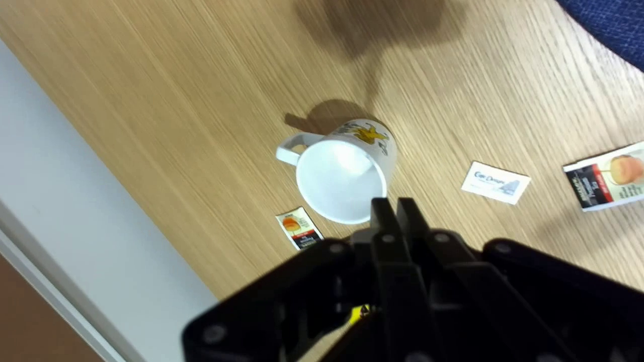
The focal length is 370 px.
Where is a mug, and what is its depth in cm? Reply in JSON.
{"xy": [342, 186], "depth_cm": 41.1}
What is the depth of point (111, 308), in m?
0.614
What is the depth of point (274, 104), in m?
0.451
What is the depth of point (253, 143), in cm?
49.4
